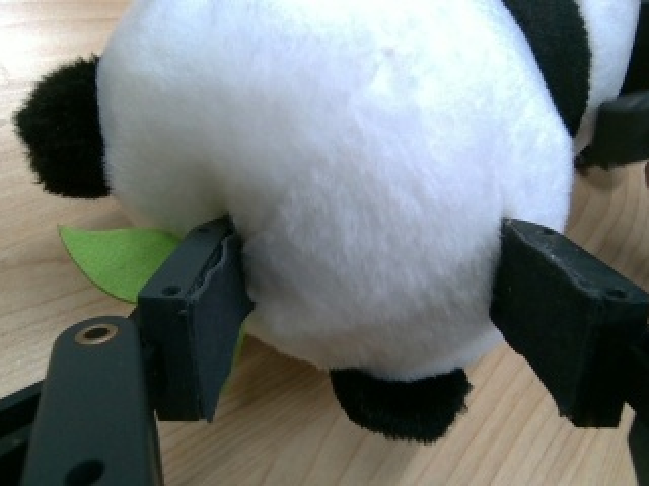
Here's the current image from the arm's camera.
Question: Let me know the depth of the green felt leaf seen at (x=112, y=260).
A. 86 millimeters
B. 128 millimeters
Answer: B. 128 millimeters

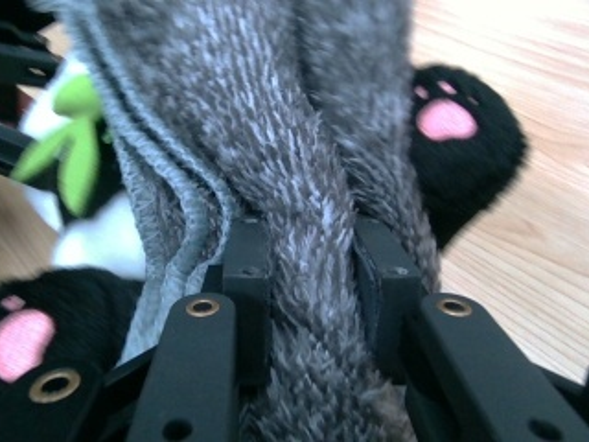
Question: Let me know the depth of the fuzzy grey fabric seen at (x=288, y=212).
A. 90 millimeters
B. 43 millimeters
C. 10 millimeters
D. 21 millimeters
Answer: A. 90 millimeters

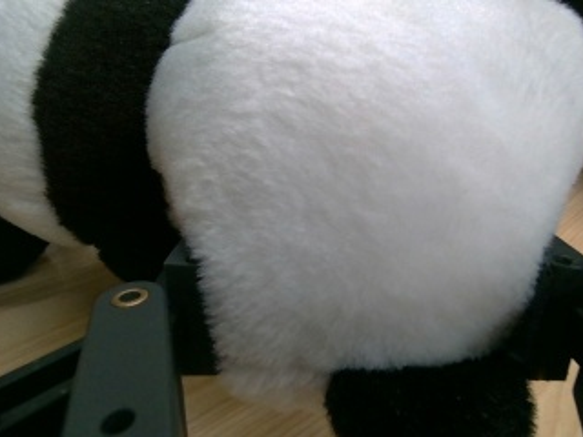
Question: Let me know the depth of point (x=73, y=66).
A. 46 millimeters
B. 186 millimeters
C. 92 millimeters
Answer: C. 92 millimeters

